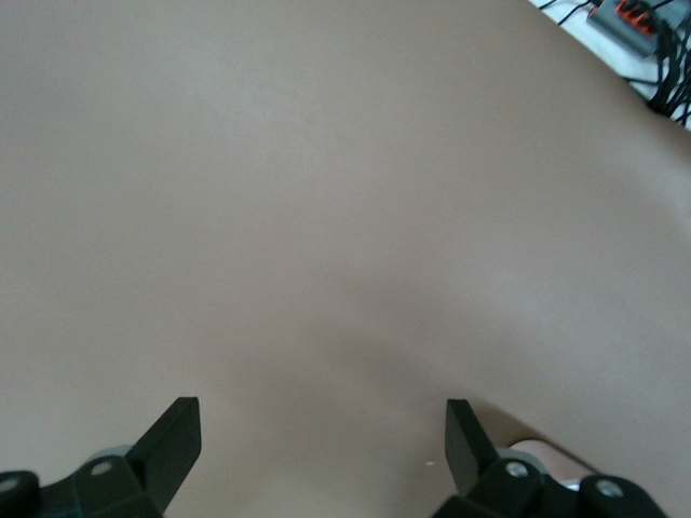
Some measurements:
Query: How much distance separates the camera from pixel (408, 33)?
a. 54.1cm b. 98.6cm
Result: a
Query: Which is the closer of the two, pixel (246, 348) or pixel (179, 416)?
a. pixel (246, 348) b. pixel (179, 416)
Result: b
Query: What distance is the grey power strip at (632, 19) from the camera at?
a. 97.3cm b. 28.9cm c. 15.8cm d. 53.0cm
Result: d
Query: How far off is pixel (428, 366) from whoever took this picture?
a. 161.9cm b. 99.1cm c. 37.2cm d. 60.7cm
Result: d
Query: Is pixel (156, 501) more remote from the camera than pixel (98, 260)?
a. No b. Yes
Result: a
